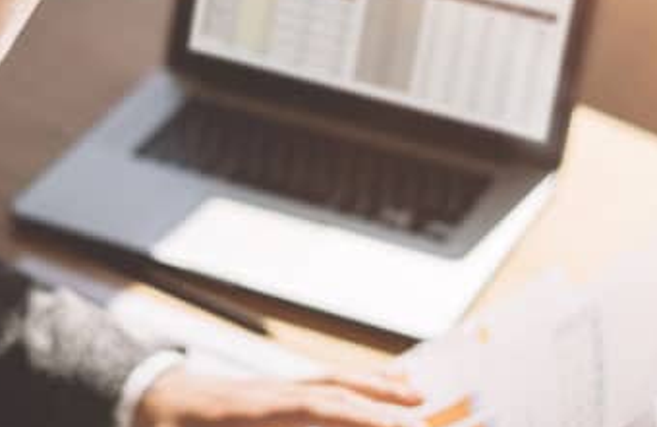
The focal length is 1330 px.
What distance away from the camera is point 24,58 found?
5.19 ft

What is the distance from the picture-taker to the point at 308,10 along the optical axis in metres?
1.42

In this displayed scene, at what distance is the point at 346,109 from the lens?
1.44 meters

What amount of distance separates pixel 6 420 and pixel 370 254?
1.22 feet

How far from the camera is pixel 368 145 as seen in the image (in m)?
1.42

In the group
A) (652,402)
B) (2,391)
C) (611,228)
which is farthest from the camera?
(611,228)

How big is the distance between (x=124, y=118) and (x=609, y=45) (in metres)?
1.09

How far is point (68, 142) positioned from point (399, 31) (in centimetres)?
38

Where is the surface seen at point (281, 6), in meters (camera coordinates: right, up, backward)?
(-0.05, 0.22, -1.43)

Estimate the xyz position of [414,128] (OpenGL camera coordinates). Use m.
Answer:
(0.09, 0.09, -1.42)

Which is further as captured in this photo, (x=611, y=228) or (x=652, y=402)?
(x=611, y=228)

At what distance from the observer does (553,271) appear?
3.86 ft

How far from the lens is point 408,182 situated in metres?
1.38

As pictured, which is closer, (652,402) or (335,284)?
(652,402)

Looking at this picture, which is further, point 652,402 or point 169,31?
point 169,31

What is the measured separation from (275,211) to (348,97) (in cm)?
17

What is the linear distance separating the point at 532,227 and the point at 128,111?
46 centimetres

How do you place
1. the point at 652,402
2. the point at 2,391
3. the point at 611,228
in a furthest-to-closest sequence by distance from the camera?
the point at 611,228 → the point at 2,391 → the point at 652,402

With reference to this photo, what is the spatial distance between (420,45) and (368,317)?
1.07ft

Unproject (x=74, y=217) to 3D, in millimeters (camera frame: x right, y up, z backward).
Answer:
(-253, -4, -1335)

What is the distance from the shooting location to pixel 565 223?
4.47ft

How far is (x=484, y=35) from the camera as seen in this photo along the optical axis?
1371 mm

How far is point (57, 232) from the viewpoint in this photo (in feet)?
4.38
